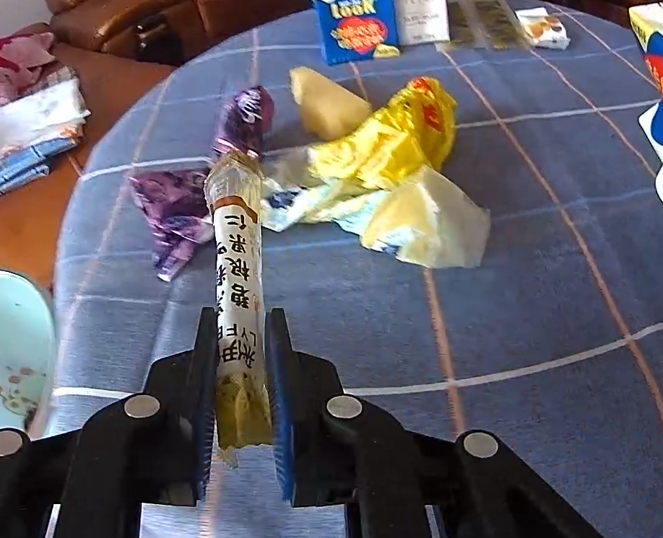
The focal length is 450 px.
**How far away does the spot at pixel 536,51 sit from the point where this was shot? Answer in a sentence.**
The spot at pixel 536,51 has a depth from the camera of 34.8 cm.

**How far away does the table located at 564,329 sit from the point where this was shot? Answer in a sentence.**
The table located at 564,329 has a depth from the camera of 17.9 cm.

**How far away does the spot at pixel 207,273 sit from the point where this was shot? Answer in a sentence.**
The spot at pixel 207,273 has a depth from the camera of 21.9 cm.

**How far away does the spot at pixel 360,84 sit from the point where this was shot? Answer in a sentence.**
The spot at pixel 360,84 has a depth from the camera of 34.1 cm.

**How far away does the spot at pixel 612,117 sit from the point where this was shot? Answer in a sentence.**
The spot at pixel 612,117 has a depth from the camera of 27.2 cm.

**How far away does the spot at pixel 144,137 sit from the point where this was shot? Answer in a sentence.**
The spot at pixel 144,137 has a depth from the camera of 31.4 cm.

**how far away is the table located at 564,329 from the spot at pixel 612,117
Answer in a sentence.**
The vector from the spot at pixel 612,117 to the table located at 564,329 has a length of 19.6 cm.

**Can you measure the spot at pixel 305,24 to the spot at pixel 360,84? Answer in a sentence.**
From the spot at pixel 305,24 to the spot at pixel 360,84 it is 16.1 cm.

